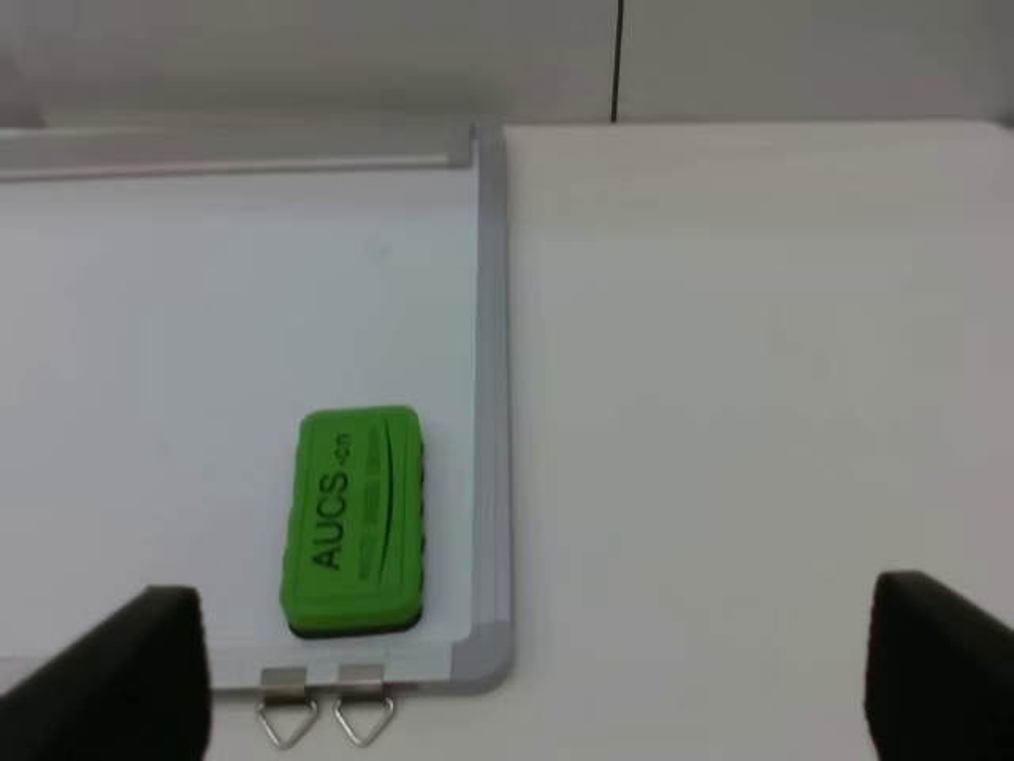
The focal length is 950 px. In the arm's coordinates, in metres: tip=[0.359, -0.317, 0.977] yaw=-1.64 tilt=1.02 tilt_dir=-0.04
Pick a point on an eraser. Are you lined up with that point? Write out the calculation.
Eraser: pixel (352, 520)
Going straight down, the gripper lands: below the image
Error right in the image ≈ -0.085 m
Error up in the image ≈ 0.152 m
Image right, in the arm's axes = (cos(yaw), sin(yaw)) = (cos(-1.64), sin(-1.64)) = (-0.069, -0.998)
Image up, in the arm's axes = (-sin(yaw), cos(yaw)) = (0.998, -0.069)
Move = error right · image right + error up · image up = -0.085 · (-0.069, -0.998) + 0.152 · (0.998, -0.069) = (0.158, 0.074) m
New position = tip + move = (0.359, -0.317) + (0.158, 0.074) = (0.517, -0.243) m
Length of the move = √(0.158² + 0.074²) = 0.174 m
Lined up (within 0.02 m)? 0.174 ≥ 0.02, so no
